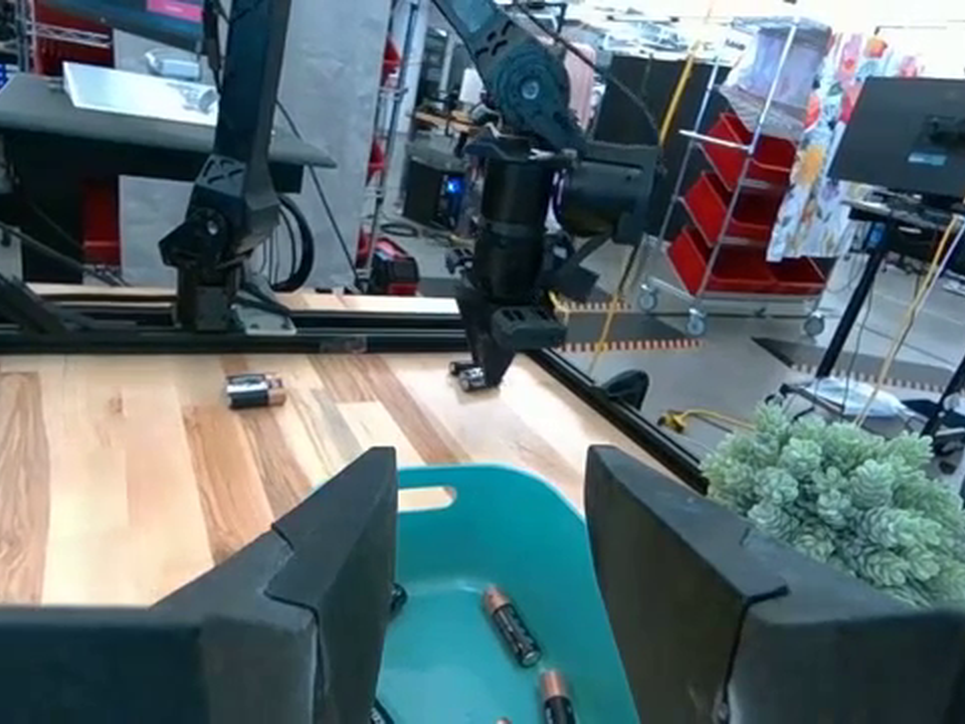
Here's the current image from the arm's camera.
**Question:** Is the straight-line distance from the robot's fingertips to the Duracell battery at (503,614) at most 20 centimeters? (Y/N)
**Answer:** N

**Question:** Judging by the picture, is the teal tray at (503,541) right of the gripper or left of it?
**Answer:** right

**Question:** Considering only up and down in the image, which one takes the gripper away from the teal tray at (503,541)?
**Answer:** up

